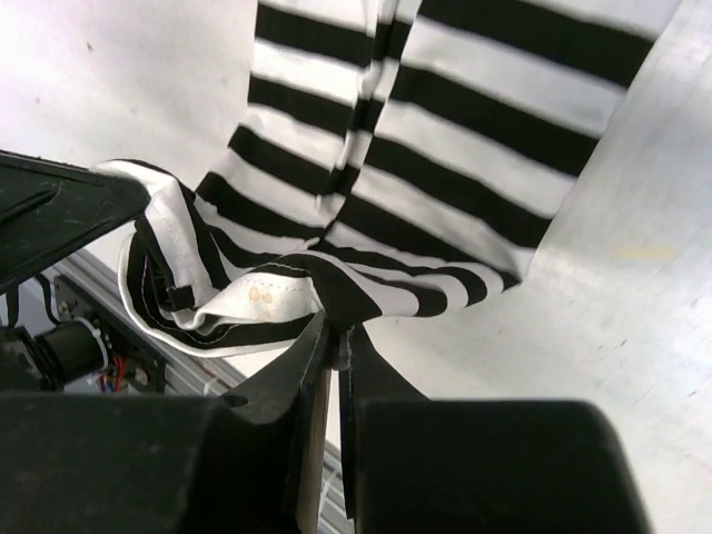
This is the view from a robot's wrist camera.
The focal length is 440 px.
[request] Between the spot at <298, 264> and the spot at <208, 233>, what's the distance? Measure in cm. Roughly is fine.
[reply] Looks like 7 cm.
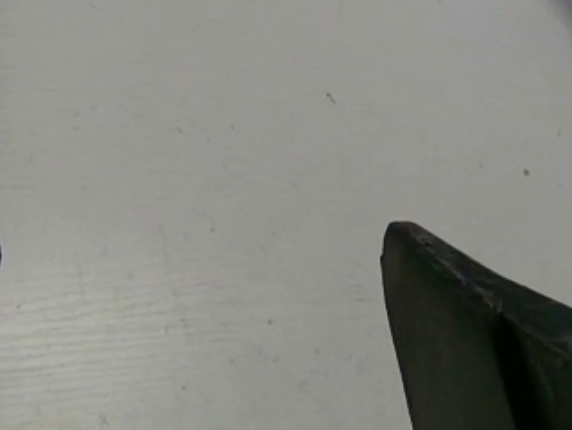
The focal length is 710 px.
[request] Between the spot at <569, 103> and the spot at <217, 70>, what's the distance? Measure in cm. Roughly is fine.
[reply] Looks like 38 cm.
